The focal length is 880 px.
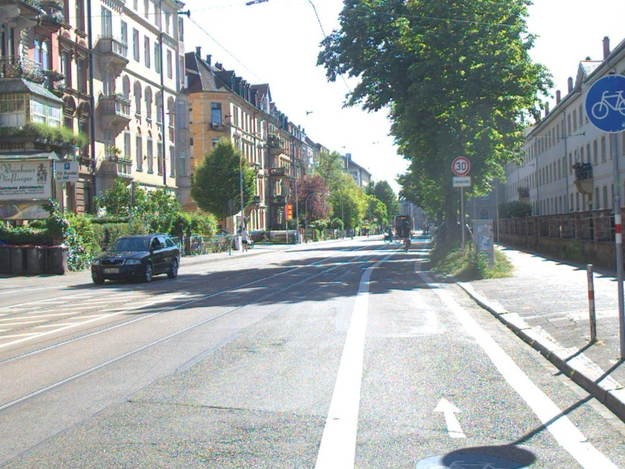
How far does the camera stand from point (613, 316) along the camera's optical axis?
12777 millimetres

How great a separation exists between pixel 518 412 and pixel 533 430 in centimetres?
59

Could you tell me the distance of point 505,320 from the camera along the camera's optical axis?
48.3 feet

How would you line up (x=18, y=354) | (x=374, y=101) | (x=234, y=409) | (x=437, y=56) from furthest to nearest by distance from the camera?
(x=374, y=101)
(x=437, y=56)
(x=18, y=354)
(x=234, y=409)

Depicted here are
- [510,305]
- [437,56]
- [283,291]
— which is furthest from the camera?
[437,56]

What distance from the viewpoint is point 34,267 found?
1368 inches

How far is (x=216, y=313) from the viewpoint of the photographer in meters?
16.8

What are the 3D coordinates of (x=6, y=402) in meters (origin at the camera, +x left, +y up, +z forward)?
(2.87, -1.51, 8.46)

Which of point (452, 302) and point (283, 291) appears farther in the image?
point (283, 291)

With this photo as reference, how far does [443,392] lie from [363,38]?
31.4 meters

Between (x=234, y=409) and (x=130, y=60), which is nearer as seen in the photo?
(x=234, y=409)

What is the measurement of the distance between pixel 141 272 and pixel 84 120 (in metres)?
29.1

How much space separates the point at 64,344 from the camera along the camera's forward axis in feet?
42.6

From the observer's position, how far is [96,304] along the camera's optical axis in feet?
65.6

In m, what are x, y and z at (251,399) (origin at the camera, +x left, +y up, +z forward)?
(0.56, -1.44, 8.17)

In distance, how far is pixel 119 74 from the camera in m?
60.0

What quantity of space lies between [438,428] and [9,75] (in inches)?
1667

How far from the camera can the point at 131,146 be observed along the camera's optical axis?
207 feet

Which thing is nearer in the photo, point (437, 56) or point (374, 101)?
point (437, 56)

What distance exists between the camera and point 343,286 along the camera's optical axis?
74.7ft

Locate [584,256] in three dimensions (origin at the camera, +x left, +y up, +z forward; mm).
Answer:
(-8979, -675, 28894)

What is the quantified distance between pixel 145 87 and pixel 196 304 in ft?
164

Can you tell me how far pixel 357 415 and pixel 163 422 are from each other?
1.60 metres
